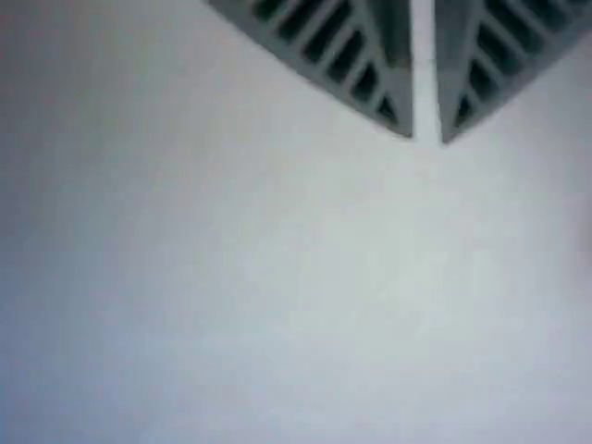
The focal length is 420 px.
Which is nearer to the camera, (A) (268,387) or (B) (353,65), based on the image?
(B) (353,65)

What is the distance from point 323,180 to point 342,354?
75 mm

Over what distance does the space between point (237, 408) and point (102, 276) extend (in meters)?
0.07

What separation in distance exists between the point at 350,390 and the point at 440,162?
11.1 cm

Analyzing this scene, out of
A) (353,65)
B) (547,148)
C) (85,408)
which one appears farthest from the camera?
(547,148)

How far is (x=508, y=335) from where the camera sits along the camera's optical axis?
17.1 cm

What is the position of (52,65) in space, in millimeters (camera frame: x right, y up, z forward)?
(-112, 73, 202)

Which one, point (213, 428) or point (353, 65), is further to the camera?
point (213, 428)

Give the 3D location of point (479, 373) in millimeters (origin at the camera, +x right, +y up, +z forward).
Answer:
(75, -61, 165)

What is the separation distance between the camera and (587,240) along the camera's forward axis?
189 mm

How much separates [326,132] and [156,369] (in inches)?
4.94

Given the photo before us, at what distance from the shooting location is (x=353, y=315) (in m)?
0.17

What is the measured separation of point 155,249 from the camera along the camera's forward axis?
0.17 metres

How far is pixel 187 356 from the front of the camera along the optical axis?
159 mm

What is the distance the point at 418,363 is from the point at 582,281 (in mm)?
83

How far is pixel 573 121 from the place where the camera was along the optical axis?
0.21 meters

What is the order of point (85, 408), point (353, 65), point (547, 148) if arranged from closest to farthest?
point (353, 65) → point (85, 408) → point (547, 148)

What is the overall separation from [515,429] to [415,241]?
0.08m

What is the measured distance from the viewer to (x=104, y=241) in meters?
0.17

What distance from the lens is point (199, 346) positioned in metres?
0.16

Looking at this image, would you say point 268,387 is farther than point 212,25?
No

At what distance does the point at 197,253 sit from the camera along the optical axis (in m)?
0.17

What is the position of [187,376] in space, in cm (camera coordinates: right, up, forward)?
(-3.7, -5.9, 15.7)
